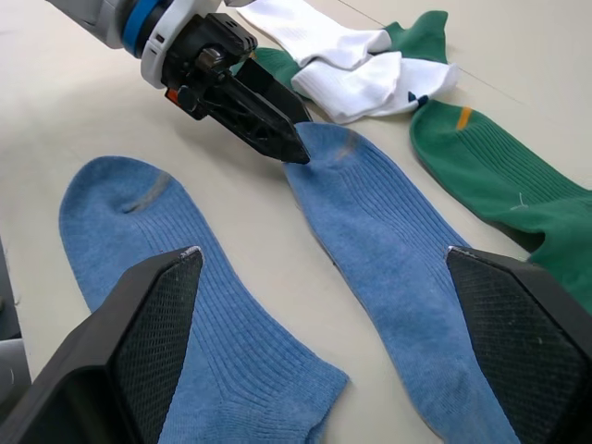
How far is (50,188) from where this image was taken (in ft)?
0.816

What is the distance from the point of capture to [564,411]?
60 mm

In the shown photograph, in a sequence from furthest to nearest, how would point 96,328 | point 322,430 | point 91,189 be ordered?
point 91,189
point 322,430
point 96,328

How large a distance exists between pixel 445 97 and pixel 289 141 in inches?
6.16

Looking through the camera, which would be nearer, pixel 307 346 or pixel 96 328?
pixel 96 328

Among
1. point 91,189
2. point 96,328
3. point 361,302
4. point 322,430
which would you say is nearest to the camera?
point 96,328

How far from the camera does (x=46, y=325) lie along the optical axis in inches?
7.45

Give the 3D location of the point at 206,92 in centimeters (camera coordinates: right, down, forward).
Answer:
(-5.6, -7.9, 22.4)

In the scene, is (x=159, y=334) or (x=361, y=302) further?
(x=361, y=302)

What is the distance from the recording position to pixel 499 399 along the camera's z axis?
79 mm

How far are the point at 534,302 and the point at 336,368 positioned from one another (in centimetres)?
11.7

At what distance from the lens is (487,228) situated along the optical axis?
220 mm

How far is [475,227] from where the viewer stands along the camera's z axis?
221 millimetres

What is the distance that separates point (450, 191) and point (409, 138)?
5.7cm

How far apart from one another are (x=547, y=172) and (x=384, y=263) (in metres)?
0.140

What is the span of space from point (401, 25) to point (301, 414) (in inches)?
15.14

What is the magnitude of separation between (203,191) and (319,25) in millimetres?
239

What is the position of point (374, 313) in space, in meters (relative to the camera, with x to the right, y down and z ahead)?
(0.040, 0.049, 0.187)

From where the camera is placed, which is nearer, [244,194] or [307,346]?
[307,346]

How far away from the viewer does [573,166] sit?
9.92 inches

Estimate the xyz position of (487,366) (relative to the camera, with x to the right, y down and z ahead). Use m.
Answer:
(0.045, 0.035, 0.084)

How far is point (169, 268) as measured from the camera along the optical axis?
79 mm

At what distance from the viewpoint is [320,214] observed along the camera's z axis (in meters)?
0.225
